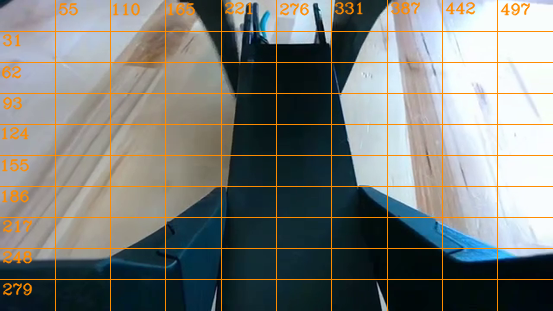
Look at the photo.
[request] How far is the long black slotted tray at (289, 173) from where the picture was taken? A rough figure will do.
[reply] About 102 millimeters
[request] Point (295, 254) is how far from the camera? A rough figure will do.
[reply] About 85 millimeters
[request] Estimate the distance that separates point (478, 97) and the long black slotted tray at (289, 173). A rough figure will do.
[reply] About 173 millimeters
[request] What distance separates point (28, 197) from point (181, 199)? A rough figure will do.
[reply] About 88 millimeters
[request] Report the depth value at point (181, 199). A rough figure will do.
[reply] About 156 millimeters
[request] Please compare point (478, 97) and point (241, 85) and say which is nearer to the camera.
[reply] Point (241, 85)
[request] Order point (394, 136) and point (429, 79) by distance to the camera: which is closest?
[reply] Point (394, 136)
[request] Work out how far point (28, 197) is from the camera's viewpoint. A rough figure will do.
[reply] About 157 millimeters
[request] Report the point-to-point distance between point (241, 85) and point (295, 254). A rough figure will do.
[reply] About 80 millimeters
